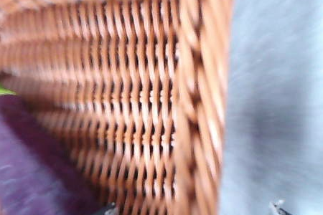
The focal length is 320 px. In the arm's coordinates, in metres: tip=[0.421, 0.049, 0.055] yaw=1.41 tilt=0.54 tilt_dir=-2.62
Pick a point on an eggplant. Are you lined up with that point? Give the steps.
Eggplant: at (28, 173)
Spot straight below the gripper: (199, 211)
Offset right in the picture ≈ -0.074 m
Offset up in the picture ≈ 0.014 m
Picture right, in the arm's axes = (cos(yaw), sin(yaw)) = (cos(1.41), sin(1.41)) = (0.160, 0.987)
Picture up, in the arm's axes = (-sin(yaw), cos(yaw)) = (-0.987, 0.160)
Move = offset right × picture right + offset up × picture up = -0.074 × (0.160, 0.987) + 0.014 × (-0.987, 0.160) = (-0.026, -0.071) m
Target = tip + move = (0.421, 0.049) + (-0.026, -0.071) = (0.395, -0.022) m
Length of the move = √((-0.026)² + (-0.071)²) = 0.076 m
Lined up (within 0.02 m)? 0.076 ≥ 0.02, so no
